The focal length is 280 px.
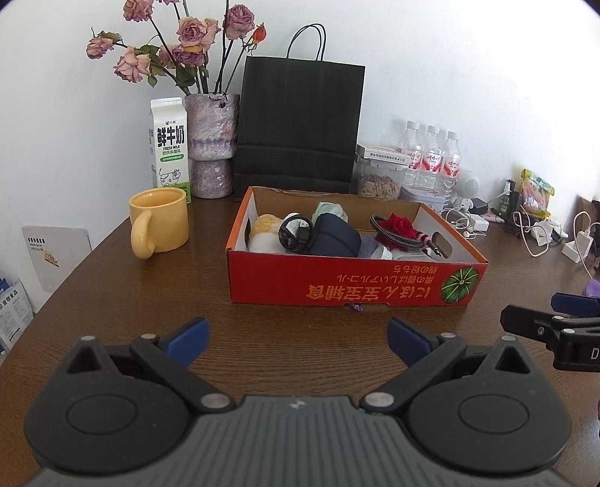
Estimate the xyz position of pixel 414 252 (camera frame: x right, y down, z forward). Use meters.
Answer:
(0.162, 0.003, 0.370)

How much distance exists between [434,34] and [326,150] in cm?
47.9

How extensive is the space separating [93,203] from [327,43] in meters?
0.825

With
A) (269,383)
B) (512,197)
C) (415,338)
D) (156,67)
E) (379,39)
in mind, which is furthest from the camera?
(512,197)

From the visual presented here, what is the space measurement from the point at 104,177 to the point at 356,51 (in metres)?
0.784

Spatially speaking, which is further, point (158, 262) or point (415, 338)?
point (158, 262)

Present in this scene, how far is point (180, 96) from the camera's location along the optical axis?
587 millimetres

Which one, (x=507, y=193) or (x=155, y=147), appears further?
(x=507, y=193)

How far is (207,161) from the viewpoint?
22.70 inches

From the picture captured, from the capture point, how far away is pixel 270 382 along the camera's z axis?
0.228 metres

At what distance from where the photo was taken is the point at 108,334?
9.56 inches

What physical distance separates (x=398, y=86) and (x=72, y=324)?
31.82 inches

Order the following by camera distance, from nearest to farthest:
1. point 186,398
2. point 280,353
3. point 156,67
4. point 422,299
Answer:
point 186,398
point 280,353
point 422,299
point 156,67

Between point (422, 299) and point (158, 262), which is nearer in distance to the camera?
point (422, 299)

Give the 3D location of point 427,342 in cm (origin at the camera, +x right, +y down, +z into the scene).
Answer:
(5.0, 3.6, 9.7)

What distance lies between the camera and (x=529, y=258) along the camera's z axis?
1.665ft

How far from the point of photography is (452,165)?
647 mm

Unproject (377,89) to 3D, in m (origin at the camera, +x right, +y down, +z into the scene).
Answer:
(0.197, -0.404, 0.602)

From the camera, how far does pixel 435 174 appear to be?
66.1cm

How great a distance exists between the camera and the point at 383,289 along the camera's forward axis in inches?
12.37

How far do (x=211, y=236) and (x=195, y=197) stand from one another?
0.212 metres

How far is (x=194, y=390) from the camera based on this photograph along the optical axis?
0.204 ft

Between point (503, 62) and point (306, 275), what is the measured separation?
885 mm
